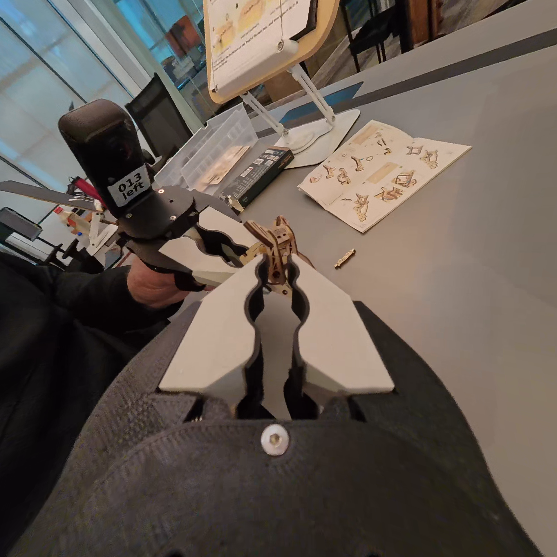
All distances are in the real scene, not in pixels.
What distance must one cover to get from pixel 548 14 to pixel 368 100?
0.834 feet

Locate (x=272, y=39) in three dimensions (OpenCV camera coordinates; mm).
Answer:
(-9, -368, 360)

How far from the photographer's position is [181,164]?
0.771 metres

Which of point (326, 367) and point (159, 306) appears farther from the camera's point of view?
point (159, 306)

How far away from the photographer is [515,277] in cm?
18.7

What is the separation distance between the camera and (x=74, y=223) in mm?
1203

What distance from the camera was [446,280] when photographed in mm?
213

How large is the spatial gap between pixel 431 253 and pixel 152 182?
1173mm

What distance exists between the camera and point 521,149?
24.6 centimetres

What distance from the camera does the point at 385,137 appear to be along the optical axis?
0.361m

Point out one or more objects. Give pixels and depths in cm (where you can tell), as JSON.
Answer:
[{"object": "document stand", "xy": [269, 46], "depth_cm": 35.0}, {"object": "clear plastic bin", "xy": [217, 150]}, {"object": "black box", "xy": [259, 175], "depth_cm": 49.5}, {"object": "model", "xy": [278, 238], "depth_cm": 15.9}, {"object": "table", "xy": [344, 258], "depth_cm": 28.3}]

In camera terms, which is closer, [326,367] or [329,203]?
[326,367]

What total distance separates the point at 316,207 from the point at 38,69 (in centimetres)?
566.6

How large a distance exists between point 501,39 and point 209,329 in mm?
615

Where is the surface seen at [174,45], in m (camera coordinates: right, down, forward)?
(-1.891, -4.244, 4.260)

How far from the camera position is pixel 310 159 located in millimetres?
468

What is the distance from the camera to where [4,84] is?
3.321m

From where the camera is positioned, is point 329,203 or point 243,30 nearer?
point 329,203
